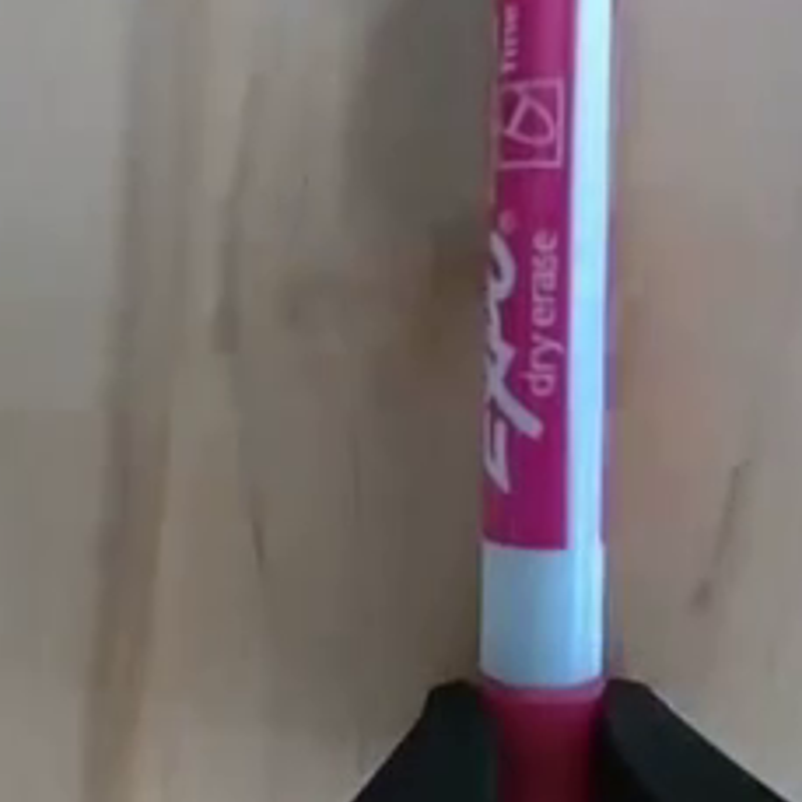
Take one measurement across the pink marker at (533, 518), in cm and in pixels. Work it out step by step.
True size ≈ 1.1 cm
Edges: (480, 517), (602, 520)
Size in pixels = √((602 − 480)² + (520 − 517)²) = 122 px
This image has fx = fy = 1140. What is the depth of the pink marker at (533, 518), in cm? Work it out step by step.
Distance from the camera = focal length × true size ÷ size in pixels = 1140 × 1.1 ÷ 122 = 10.3 cm
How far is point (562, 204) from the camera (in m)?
0.094
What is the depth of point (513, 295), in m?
0.095
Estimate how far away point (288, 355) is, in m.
0.104
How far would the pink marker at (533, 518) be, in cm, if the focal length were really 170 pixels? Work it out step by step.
Distance from the camera = focal length × true size ÷ size in pixels = 170 × 1.1 ÷ 122 = 1.5 cm
